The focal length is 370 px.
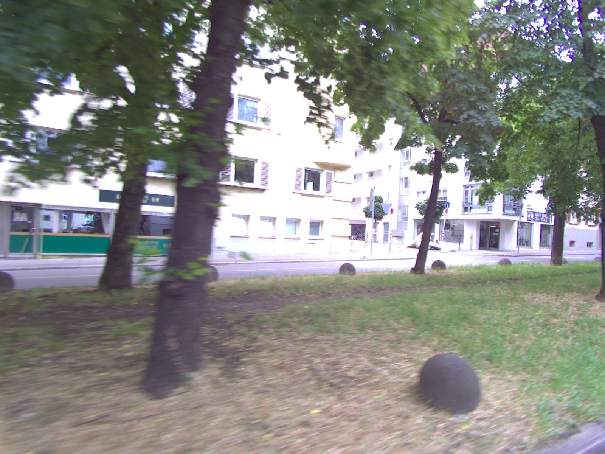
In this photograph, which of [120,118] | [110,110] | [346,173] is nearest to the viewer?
[110,110]

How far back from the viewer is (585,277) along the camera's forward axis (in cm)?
983

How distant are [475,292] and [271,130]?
580 centimetres

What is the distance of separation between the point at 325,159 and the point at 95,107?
59.7 feet

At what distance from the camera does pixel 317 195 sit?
69.1ft

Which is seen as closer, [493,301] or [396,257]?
[493,301]

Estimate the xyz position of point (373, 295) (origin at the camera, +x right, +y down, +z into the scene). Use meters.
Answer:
(1.25, 1.16, 6.52)

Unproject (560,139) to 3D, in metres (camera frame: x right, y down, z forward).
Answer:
(7.72, -2.51, 10.94)

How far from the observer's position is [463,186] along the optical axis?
30.4 m

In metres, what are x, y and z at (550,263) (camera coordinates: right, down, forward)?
(9.00, 1.26, 13.28)

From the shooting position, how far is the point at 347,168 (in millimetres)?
21966

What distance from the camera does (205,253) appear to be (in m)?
2.96

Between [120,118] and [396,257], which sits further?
[396,257]

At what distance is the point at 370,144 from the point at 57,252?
42.6 ft

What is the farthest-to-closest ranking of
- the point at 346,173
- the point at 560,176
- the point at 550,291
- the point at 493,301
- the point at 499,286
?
the point at 346,173 > the point at 560,176 > the point at 499,286 > the point at 550,291 > the point at 493,301

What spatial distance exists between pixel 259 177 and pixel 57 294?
45.7 ft

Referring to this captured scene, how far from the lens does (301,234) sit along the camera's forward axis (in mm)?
20593

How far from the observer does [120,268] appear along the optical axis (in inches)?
276

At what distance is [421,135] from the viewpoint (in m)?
3.82

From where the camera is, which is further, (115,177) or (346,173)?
(346,173)

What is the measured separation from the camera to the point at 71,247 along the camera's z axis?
15340 millimetres

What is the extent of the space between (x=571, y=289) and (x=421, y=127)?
6.16m

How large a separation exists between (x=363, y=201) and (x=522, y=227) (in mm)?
16822
